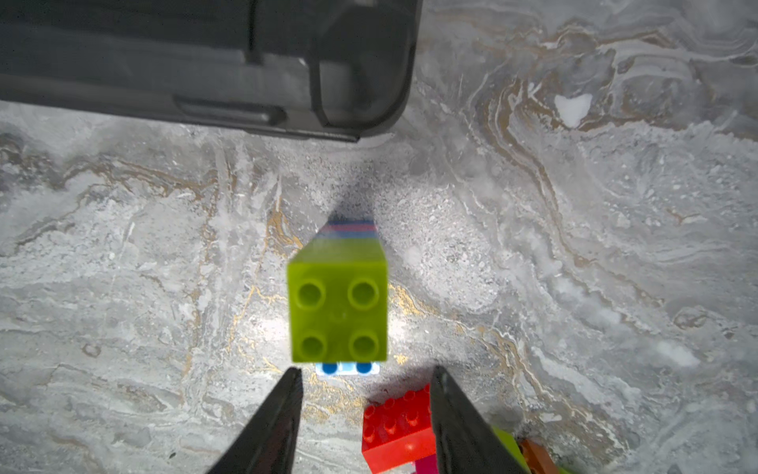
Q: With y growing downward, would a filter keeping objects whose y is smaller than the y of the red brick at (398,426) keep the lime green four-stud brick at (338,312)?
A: Yes.
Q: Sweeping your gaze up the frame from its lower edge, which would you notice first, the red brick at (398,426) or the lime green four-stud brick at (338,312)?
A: The red brick.
